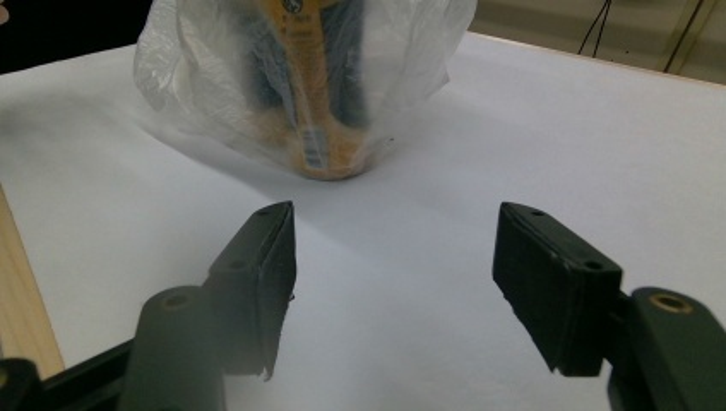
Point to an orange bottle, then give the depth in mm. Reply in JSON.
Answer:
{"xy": [312, 103], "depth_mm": 220}

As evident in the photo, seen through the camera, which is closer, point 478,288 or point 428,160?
point 478,288

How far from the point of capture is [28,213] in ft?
0.799

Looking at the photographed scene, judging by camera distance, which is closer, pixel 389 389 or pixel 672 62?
pixel 389 389

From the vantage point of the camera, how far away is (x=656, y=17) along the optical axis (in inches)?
45.72

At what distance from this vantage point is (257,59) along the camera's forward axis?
22.7cm

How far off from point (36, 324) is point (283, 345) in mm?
123

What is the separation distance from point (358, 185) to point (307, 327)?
108mm

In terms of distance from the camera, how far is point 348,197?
24.2cm

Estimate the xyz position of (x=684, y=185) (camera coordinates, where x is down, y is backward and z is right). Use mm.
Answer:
(-12, -236, 205)

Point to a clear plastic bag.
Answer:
(214, 77)

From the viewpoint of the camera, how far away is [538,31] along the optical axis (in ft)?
4.553

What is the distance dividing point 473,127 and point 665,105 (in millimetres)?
172

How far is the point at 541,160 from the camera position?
264 mm

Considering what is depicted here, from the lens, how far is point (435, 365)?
15.5 centimetres

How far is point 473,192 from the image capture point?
240 millimetres

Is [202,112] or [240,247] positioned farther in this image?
[202,112]

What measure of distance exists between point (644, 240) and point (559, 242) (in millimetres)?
170

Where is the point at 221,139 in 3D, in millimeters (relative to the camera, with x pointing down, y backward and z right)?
(-50, -286, -108)

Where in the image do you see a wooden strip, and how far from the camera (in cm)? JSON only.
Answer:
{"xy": [24, 291], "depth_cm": 19.4}
